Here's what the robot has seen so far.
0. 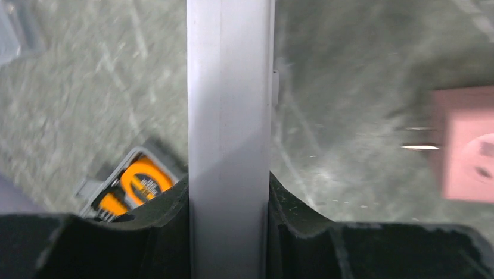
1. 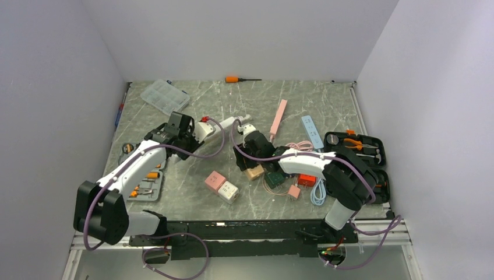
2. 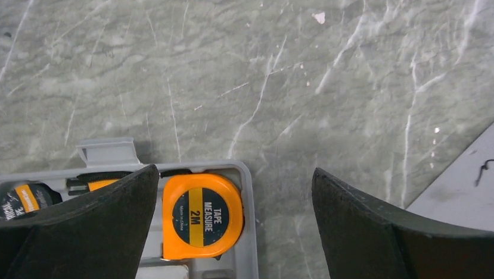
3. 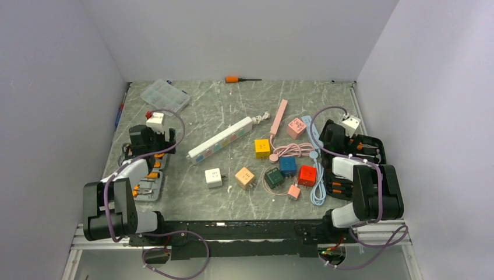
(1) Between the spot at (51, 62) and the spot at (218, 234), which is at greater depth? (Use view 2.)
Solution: the spot at (51, 62)
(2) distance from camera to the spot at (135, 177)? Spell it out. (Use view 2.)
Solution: one hundred nineteen millimetres
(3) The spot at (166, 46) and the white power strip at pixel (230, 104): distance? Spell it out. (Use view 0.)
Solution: one hundred eighty millimetres
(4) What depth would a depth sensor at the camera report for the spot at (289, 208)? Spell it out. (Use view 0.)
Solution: eighty-six millimetres
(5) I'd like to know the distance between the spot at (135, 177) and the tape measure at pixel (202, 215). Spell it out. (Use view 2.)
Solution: seventy-three millimetres
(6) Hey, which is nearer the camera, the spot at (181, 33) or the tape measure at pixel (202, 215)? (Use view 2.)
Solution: the tape measure at pixel (202, 215)
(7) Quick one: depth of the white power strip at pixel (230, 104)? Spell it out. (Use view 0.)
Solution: eighty-five millimetres
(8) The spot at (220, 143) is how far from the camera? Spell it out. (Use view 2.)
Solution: two hundred thirteen millimetres
